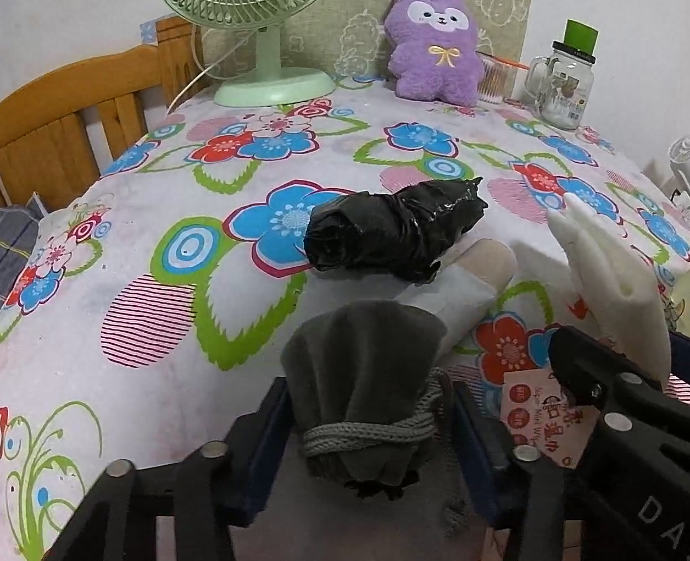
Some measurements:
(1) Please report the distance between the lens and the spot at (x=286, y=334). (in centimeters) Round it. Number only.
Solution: 15
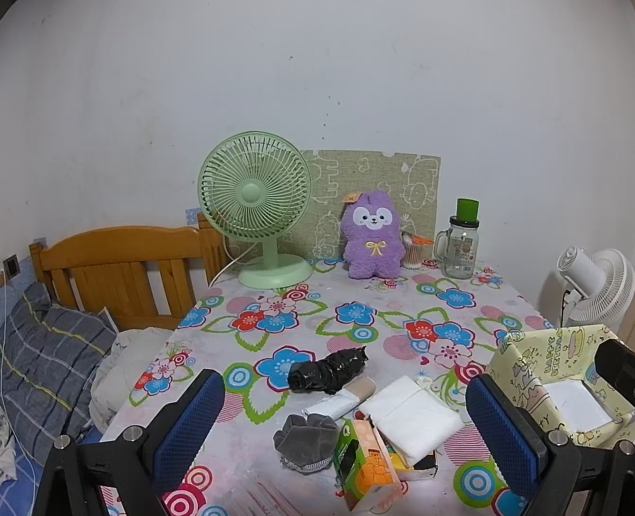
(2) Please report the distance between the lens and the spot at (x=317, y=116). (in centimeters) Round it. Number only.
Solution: 67
